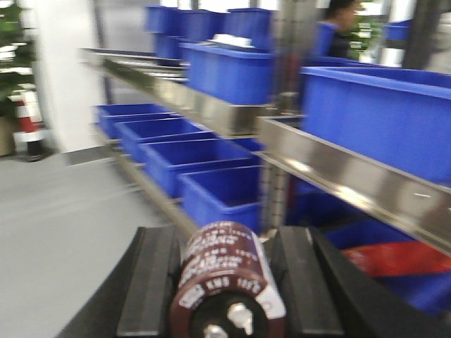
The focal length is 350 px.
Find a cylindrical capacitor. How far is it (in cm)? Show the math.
Position in the image: (227, 297)
Edge pixels: (180, 279), (273, 279)
Apparent span = 273 - 180 = 93 px
Physical span: about 2.4 cm
Distance from the camera = focal length * physical span / apparent span = 350 * 2.4 / 93 = 9.0 cm
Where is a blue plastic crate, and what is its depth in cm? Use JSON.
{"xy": [171, 160], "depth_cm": 163.8}
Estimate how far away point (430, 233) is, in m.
0.616
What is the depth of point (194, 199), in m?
1.351
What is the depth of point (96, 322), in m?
0.072
